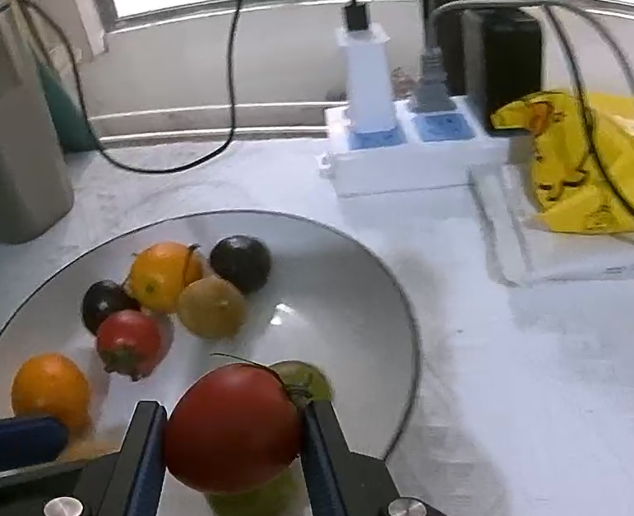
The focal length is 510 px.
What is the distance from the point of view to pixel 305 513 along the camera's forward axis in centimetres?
13.3

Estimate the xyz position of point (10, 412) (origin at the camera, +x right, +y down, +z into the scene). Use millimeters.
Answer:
(-122, 63, 170)

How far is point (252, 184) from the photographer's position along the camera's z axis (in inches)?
12.51

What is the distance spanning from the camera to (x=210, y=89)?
188.4 cm

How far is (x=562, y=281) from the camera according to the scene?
222mm

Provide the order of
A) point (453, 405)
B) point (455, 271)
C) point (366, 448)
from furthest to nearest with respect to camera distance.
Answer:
point (455, 271), point (453, 405), point (366, 448)

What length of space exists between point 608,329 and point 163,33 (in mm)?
1920

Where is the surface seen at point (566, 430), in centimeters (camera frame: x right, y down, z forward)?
(9.7, 6.2, 16.7)

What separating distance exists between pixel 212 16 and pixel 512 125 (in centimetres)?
171.8

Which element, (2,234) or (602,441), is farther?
(2,234)

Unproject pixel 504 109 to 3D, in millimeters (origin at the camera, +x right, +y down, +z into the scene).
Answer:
(101, -78, 248)

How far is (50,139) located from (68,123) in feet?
0.276

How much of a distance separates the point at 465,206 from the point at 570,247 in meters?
0.074

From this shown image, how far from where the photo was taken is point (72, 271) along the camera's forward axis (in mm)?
226

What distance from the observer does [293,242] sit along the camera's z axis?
0.231 m

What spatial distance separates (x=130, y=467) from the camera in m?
0.086

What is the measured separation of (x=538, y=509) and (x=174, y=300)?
16.8cm

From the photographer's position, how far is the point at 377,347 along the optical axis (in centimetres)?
18.6

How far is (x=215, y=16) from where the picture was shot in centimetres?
169.0

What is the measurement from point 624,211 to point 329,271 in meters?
0.139

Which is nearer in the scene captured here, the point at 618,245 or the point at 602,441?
the point at 602,441

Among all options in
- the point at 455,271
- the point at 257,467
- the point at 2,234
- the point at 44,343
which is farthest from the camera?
the point at 2,234

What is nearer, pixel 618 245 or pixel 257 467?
pixel 257 467
